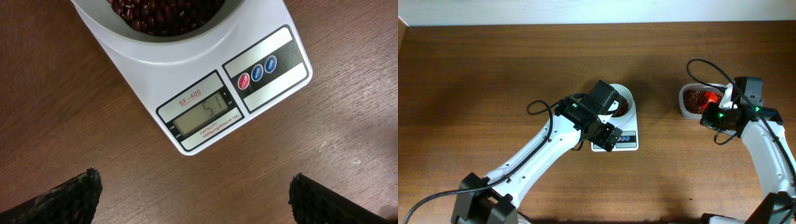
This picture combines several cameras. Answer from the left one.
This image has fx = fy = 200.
At what distance from the camera does the white scale at (261, 69) appear (centimetres)? Leave out the unit.
18.7
I'm trying to aim at the white scale at (261, 69) — tell me the sideways and up/down shift. Measure in centimetres. Leave out the unit. Count right and down as positive.
+5.8, -2.6
